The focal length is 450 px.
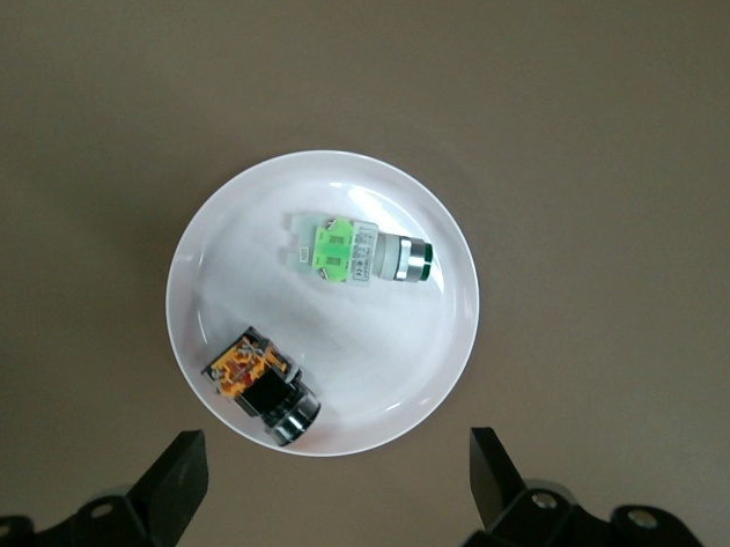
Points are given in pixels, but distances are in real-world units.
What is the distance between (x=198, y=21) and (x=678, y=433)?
41.7 cm

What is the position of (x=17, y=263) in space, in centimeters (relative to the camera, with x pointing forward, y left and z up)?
(26.2, 20.4, 0.6)

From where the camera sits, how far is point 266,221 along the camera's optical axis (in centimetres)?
26.9

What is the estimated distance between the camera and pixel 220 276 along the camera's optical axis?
271mm

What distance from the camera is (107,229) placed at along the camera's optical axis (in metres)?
0.264

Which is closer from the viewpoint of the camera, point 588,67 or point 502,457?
point 502,457

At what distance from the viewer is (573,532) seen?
9.6 cm

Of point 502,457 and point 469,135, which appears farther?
point 469,135

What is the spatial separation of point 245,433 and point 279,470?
4.4cm

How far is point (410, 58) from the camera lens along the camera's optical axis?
267 millimetres

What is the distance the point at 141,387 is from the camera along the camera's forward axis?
0.279m

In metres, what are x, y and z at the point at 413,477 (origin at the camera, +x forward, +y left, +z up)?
(0.303, -0.033, -0.139)

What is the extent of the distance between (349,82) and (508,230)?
0.442ft

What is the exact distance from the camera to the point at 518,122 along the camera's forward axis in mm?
278

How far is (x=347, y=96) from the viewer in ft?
0.876

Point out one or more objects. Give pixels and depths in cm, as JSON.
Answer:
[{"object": "orange switch", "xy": [262, 384], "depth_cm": 25.6}]

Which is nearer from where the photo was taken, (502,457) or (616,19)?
(502,457)

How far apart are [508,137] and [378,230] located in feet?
0.351
